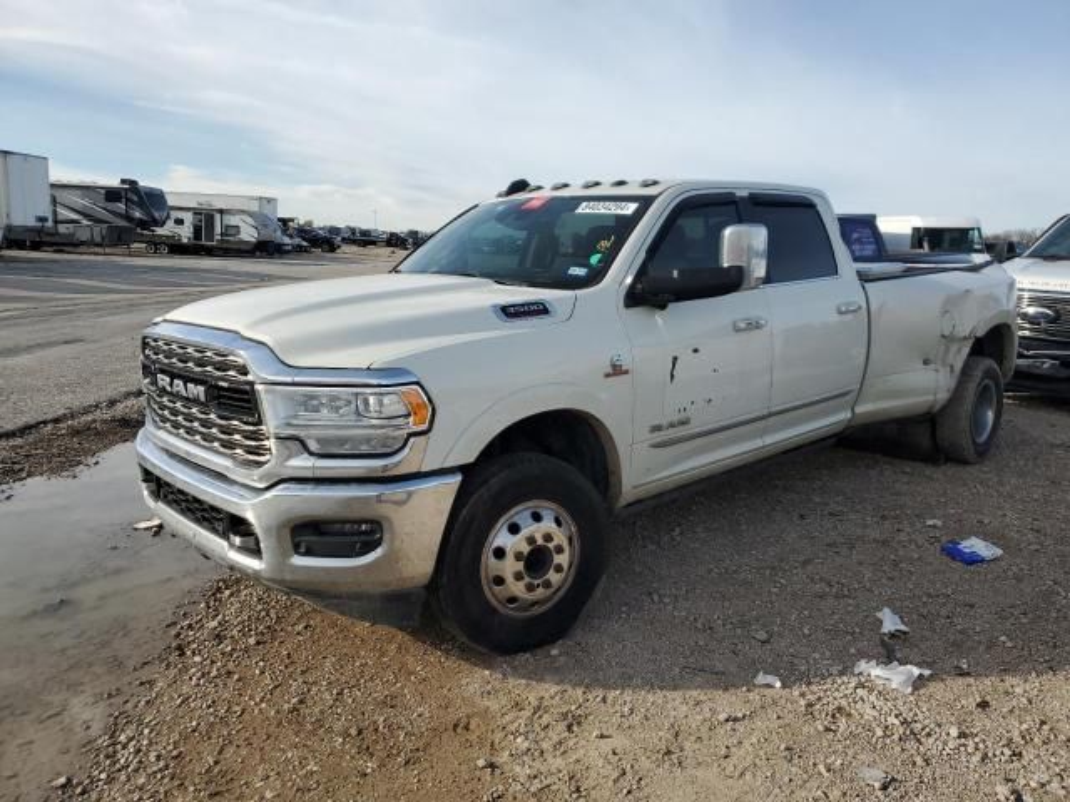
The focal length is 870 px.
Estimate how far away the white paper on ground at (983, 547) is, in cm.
463.3
